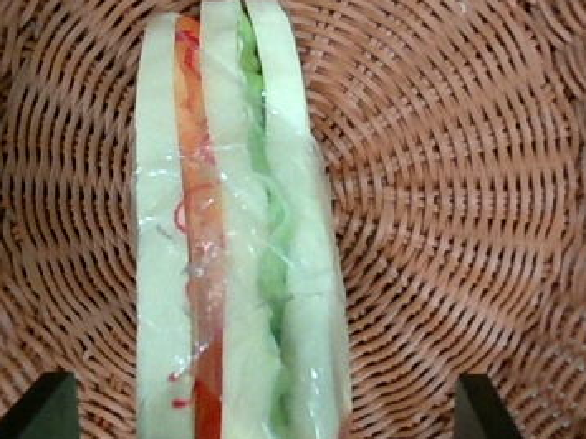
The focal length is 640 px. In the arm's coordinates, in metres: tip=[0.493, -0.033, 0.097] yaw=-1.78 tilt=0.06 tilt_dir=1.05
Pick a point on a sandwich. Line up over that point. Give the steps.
Sandwich: at (235, 267)
Spot straight below the gripper: (271, 383)
Error right in the picture: about -0.007 m
Error up in the picture: about 0.033 m
Picture right, in the arm's axes = (cos(yaw), sin(yaw)) = (cos(-1.78), sin(-1.78)) = (-0.208, -0.978)
Picture up, in the arm's axes = (-sin(yaw), cos(yaw)) = (0.978, -0.208)
Move = error right * picture right + error up * picture up = -0.007 * (-0.208, -0.978) + 0.033 * (0.978, -0.208) = (0.034, 0.000) m
New position = tip + move = (0.493, -0.033) + (0.034, 0.000) = (0.527, -0.033) m
Distance to move = sqrt(0.034^2 + 0.000^2) = 0.034 m
Lined up before the move (within 0.02 m)? 0.034 >= 0.02, so no
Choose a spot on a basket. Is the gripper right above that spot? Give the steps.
Basket: at (528, 186)
Spot straight below the gripper: (271, 383)
Error right in the picture: about 0.085 m
Error up in the picture: about 0.037 m
Picture right, in the arm's axes = (cos(yaw), sin(yaw)) = (cos(-1.78), sin(-1.78)) = (-0.208, -0.978)
Picture up, in the arm's axes = (-sin(yaw), cos(yaw)) = (0.978, -0.208)
Move = error right * picture right + error up * picture up = 0.085 * (-0.208, -0.978) + 0.037 * (0.978, -0.208) = (0.019, -0.091) m
New position = tip + move = (0.493, -0.033) + (0.019, -0.091) = (0.512, -0.124) m
Distance to move = sqrt(0.019^2 + (-0.091)^2) = 0.093 m
Lined up (within 0.02 m)? 0.093 >= 0.02, so no
